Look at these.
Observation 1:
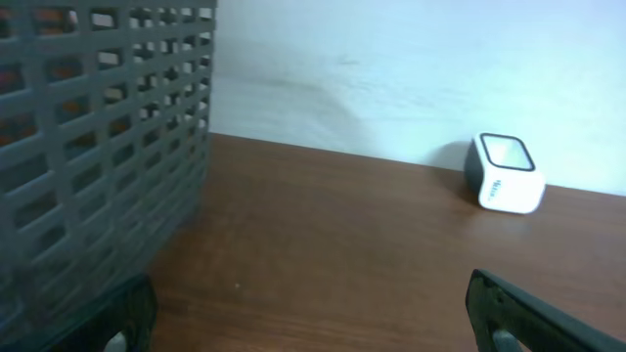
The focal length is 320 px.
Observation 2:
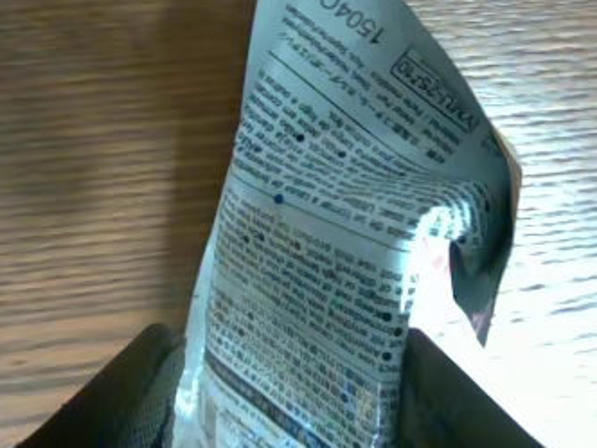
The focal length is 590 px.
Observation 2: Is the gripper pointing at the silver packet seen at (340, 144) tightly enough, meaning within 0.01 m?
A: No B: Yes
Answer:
A
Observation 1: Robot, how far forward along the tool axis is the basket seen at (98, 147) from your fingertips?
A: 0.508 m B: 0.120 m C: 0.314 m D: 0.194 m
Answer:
B
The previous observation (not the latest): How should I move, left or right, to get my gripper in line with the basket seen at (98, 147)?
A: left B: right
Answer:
A
